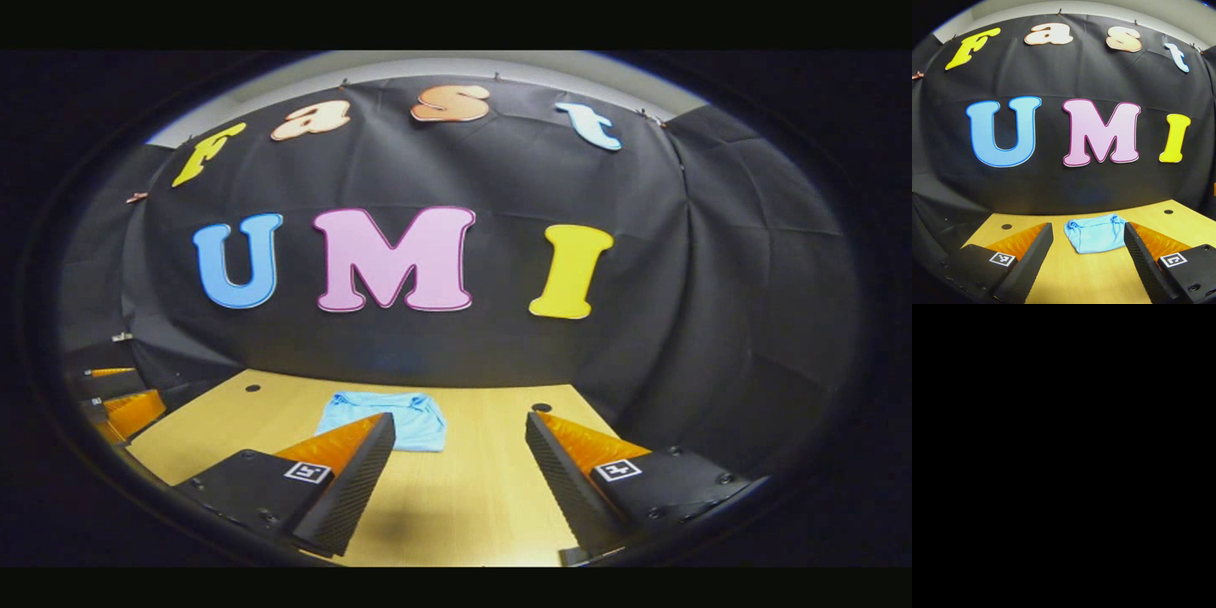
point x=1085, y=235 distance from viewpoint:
52 centimeters
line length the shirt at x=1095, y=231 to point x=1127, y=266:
24 centimeters
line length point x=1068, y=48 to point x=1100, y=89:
31 centimeters
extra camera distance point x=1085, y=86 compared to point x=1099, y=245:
16 centimeters
